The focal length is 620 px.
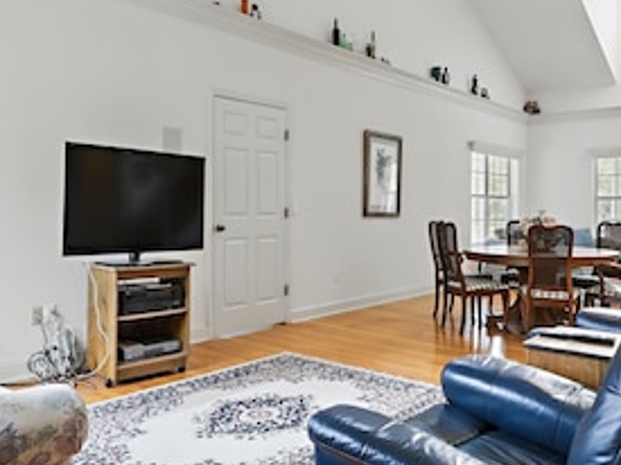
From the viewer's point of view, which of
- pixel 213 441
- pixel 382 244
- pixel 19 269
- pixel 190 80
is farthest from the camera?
pixel 382 244

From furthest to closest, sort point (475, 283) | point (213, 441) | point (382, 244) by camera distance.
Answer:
1. point (382, 244)
2. point (475, 283)
3. point (213, 441)

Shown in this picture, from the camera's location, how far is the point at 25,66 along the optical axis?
12.2ft

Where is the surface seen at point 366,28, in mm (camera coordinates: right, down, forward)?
(588, -2211, 6563)

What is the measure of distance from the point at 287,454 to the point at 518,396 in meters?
1.26

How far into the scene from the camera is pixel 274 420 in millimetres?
3264

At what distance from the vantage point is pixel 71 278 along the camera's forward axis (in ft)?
13.3

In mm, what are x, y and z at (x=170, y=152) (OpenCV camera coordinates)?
(-1064, -611, 4544)

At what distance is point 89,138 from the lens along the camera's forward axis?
13.5 feet

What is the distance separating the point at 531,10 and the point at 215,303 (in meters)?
5.94

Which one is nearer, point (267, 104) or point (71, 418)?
point (71, 418)

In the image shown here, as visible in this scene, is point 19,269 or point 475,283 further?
point 475,283

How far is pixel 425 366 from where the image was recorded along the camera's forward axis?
441 cm

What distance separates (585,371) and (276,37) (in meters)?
3.98

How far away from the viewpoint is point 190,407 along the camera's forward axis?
3.43 m

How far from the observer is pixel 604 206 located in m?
9.43

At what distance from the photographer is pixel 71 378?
3.85 metres

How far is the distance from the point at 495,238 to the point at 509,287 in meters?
3.60

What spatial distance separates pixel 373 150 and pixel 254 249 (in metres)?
2.06

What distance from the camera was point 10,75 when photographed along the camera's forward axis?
3.66 metres

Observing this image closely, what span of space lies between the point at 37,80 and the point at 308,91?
8.96ft

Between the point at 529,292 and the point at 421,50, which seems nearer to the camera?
the point at 529,292

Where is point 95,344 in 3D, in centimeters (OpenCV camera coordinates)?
(-142, 73, 402)
